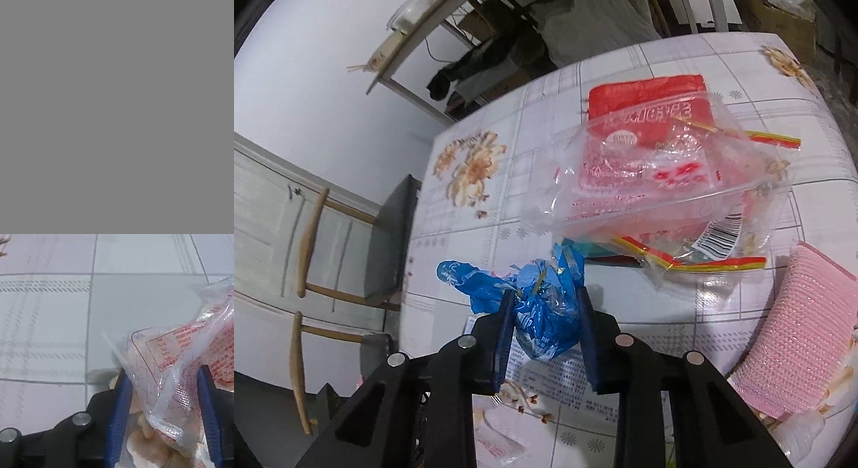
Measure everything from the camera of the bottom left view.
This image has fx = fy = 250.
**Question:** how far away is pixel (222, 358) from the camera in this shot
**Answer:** The depth is 0.121 m.

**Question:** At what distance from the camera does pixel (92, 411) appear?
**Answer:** Somewhere near 0.089 m.

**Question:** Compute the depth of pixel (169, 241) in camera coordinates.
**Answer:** Looks like 0.228 m.

